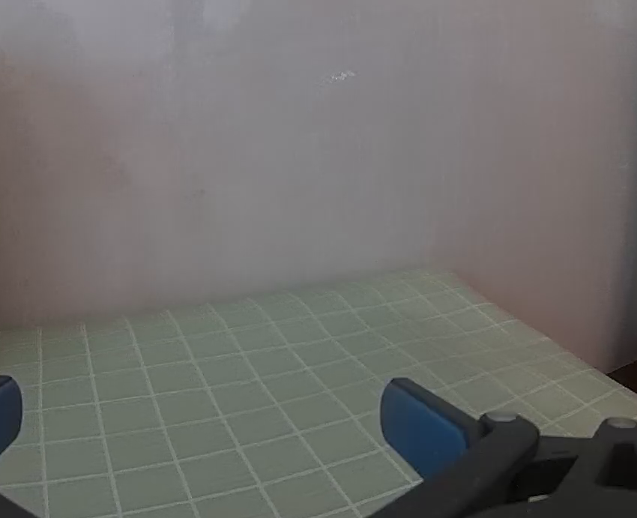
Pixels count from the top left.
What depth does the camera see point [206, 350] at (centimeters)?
About 40.7 centimeters from the camera.
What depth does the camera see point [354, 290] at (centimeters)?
About 52.9 centimeters from the camera.
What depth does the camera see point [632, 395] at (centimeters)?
About 35.0 centimeters from the camera.
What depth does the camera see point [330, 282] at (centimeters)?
About 54.2 centimeters from the camera.
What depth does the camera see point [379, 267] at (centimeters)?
About 58.8 centimeters from the camera.
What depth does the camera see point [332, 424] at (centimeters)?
About 33.2 centimeters from the camera.
